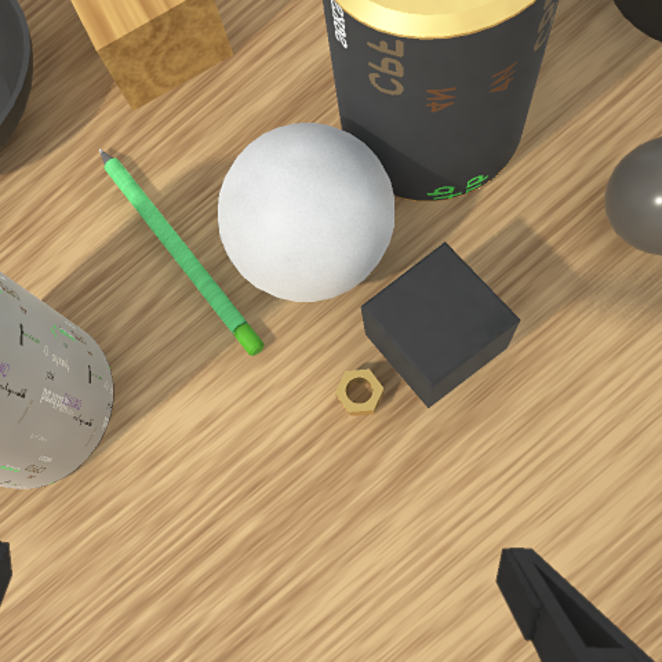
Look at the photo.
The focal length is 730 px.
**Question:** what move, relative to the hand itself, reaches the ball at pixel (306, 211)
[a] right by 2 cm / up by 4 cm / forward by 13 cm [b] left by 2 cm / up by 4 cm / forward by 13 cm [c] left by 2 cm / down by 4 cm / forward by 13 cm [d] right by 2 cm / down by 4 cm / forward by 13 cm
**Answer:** [a] right by 2 cm / up by 4 cm / forward by 13 cm

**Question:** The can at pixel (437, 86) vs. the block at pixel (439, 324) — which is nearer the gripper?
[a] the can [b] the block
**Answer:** [b] the block

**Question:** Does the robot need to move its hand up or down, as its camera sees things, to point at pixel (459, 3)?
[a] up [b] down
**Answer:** [a] up

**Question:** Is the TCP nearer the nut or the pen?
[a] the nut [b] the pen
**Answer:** [a] the nut

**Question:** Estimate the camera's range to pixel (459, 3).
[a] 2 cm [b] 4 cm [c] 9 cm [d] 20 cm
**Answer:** [d] 20 cm

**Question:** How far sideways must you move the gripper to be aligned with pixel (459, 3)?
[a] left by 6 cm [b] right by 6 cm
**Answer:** [b] right by 6 cm

